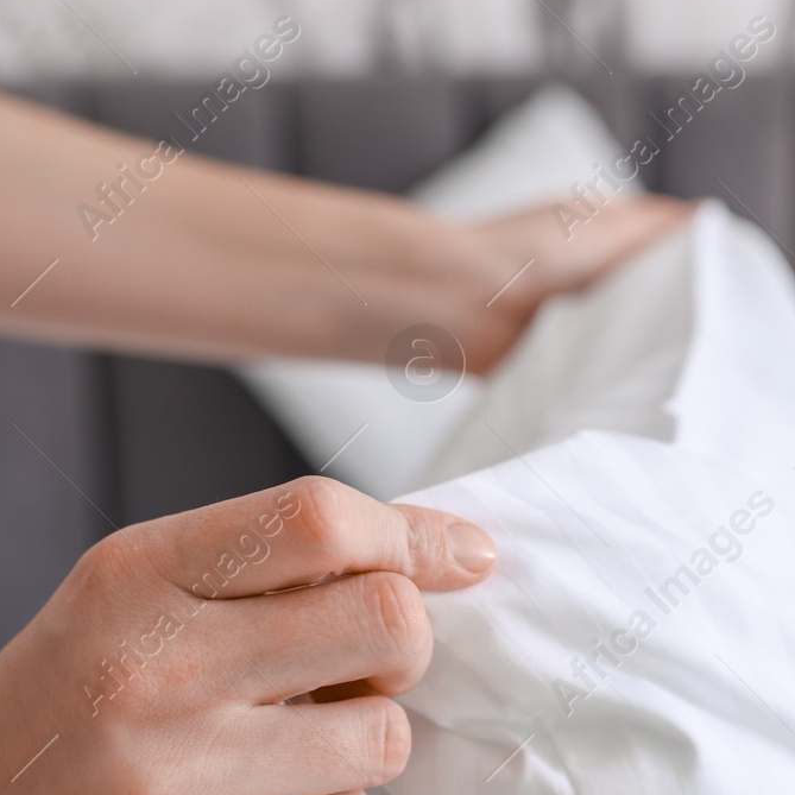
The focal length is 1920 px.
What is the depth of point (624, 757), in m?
0.843
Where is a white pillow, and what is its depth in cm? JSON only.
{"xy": [368, 390], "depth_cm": 158.4}
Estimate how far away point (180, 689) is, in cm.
80.8
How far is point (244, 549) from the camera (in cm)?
81.1
